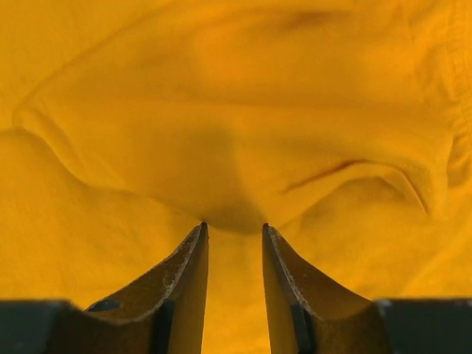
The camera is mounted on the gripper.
TCP to the yellow cloth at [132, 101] along tool axis (centimetres) = 4.5
the yellow cloth offset left or right of the gripper (centimetres; positive means right) = -4.3
